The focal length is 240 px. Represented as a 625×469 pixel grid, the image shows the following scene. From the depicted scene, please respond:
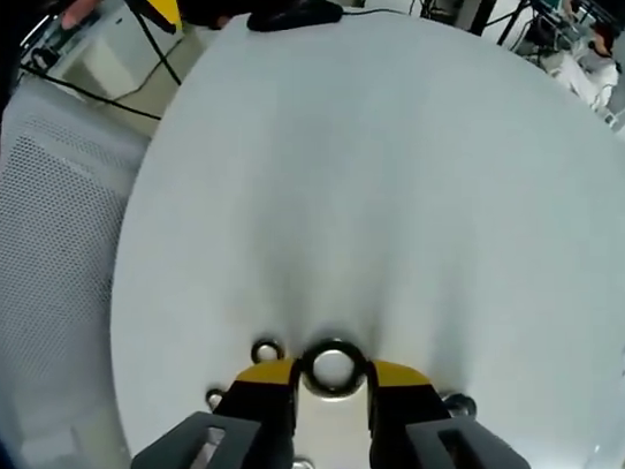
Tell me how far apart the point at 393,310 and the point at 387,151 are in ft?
0.318

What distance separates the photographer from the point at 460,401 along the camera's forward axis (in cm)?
9.0

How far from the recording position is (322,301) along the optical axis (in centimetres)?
12.3

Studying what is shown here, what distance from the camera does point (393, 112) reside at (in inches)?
6.10

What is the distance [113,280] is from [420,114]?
0.260 meters

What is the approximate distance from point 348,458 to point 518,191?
214 mm

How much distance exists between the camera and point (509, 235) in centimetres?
12.5

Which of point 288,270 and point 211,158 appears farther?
point 211,158

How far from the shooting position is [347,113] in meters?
0.156

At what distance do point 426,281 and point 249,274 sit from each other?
0.097 metres

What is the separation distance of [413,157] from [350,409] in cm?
15.5

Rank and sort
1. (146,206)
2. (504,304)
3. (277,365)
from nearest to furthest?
(277,365), (504,304), (146,206)

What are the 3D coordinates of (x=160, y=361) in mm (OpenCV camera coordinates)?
(-99, 78, 119)

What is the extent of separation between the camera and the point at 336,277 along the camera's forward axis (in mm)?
126

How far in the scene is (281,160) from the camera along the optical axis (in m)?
0.148

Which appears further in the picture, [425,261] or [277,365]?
[425,261]

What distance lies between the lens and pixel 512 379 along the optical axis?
9.8cm

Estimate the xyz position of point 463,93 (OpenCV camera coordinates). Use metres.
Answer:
(0.130, -0.129, 0.161)

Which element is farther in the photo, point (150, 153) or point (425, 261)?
point (150, 153)

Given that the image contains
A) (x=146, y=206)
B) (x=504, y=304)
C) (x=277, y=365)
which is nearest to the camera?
(x=277, y=365)

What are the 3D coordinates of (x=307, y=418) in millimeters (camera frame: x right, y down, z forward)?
(-4, 99, 105)

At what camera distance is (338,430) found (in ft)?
0.335

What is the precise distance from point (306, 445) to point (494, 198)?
0.196 metres
